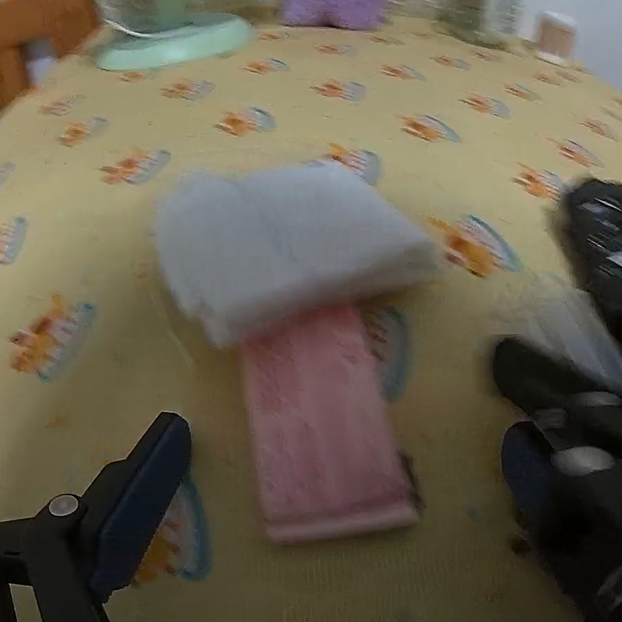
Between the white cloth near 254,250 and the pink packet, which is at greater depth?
The white cloth.
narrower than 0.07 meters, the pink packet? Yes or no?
Yes.
